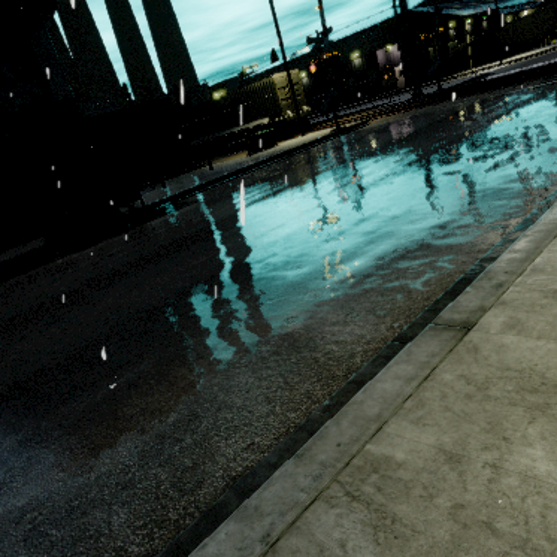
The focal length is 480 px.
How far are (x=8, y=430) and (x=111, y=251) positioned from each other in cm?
874

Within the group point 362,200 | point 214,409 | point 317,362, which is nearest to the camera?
point 214,409

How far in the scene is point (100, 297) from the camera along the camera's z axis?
8.59 meters

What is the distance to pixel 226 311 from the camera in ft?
20.2

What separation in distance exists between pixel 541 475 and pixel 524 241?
10.5ft

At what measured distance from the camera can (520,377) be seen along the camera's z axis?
2.94 meters

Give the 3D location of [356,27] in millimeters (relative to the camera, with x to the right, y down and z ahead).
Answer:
(10209, -33275, 66683)

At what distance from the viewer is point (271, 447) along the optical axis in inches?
131

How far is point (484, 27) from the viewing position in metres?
69.8

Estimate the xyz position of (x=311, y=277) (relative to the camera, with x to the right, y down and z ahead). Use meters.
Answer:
(0.43, 0.00, 6.51)

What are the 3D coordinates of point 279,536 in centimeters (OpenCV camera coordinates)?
(0, 126, 225)

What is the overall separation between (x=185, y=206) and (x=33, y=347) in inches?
430

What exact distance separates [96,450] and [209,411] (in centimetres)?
101

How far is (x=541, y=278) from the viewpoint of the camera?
4.08m

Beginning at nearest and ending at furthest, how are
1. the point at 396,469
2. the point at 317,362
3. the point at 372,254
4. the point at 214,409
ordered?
the point at 396,469
the point at 214,409
the point at 317,362
the point at 372,254

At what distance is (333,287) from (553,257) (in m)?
2.36

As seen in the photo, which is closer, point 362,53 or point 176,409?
point 176,409

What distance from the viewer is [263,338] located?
16.7 feet

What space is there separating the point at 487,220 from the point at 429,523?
17.7ft

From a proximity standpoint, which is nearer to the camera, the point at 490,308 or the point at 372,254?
the point at 490,308

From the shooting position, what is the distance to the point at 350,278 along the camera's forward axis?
6.05 metres

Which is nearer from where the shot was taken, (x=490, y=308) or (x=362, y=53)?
(x=490, y=308)

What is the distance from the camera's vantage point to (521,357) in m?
3.12
